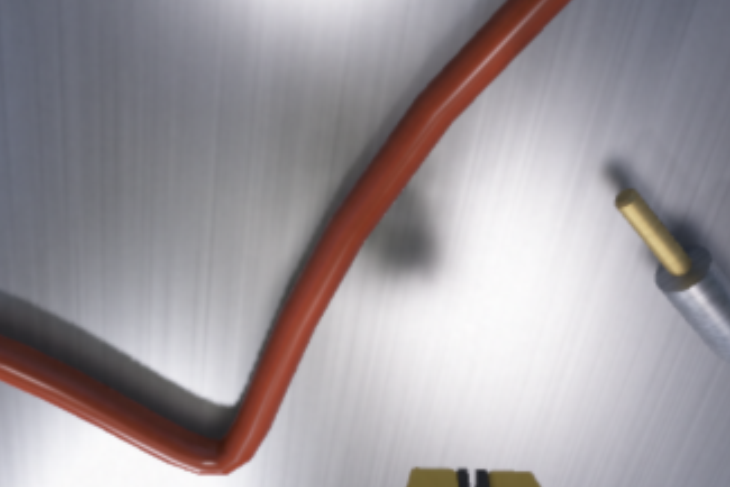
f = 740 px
From the jaws, how far left or right is the plug? Answer: Right: 37 millimetres.
Is the gripper pointing at the point at (573, 342) tightly enough, meaning within 11 millimetres? (yes/no) Answer: No.
For a straight-on approach to the point at (445, 366), what lateral and vertical repositioning does the gripper need first? Answer: Left: 3 millimetres, then up: 8 millimetres.
How far vertically does the plug sit from the gripper's forward line, in the gripper's own frame? Answer: Up: 25 millimetres.
Which side would I find the point at (681, 476) on relative to my fingers, left or right? Answer: Right.
